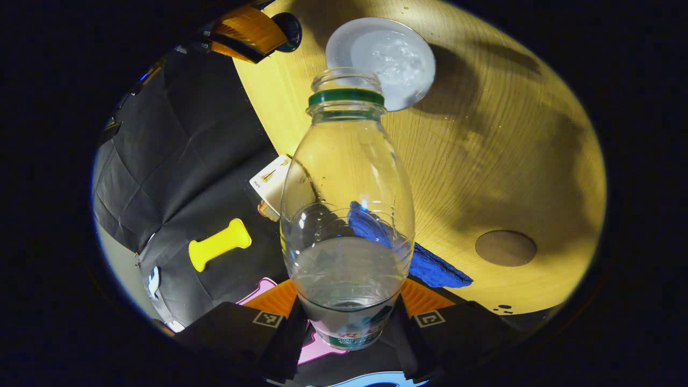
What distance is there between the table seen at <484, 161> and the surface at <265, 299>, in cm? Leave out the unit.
21.2

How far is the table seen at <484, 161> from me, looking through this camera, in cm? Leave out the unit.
11.5

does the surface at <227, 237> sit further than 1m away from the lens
No.

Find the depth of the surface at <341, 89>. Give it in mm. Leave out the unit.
67

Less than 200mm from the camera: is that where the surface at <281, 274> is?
No.

